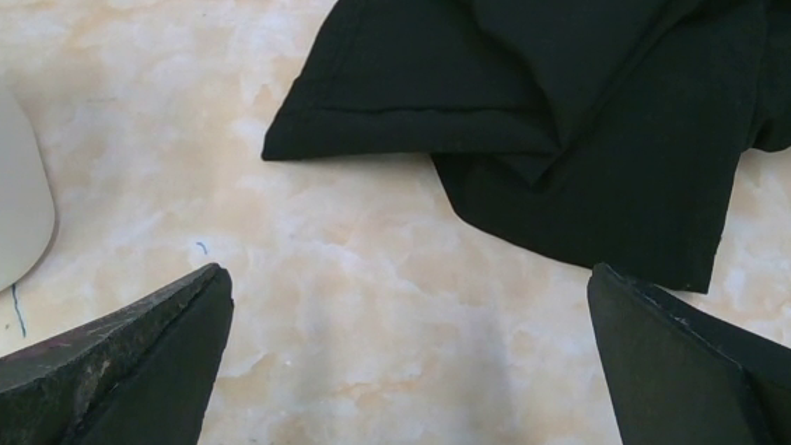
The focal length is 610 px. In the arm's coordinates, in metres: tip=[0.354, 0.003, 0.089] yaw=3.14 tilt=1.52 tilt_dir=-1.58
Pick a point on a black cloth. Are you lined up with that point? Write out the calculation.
Black cloth: at (625, 16)
Where the gripper would land if lowered straight down: (405, 385)
Error right in the image ≈ 0.073 m
Error up in the image ≈ 0.103 m
Image right, in the arm's axes = (cos(yaw), sin(yaw)) = (cos(3.14), sin(3.14)) = (-1.000, 0.002)
Image up, in the arm's axes = (-sin(yaw), cos(yaw)) = (-0.002, -1.000)
Move = error right * image right + error up * image up = 0.073 * (-1.000, 0.002) + 0.103 * (-0.002, -1.000) = (-0.073, -0.103) m
Target = tip + move = (0.354, 0.003) + (-0.073, -0.103) = (0.281, -0.100) m
Length of the move = sqrt((-0.073)^2 + (-0.103)^2) = 0.126 m
Lined up (within 0.02 m)? 0.126 >= 0.02, so no
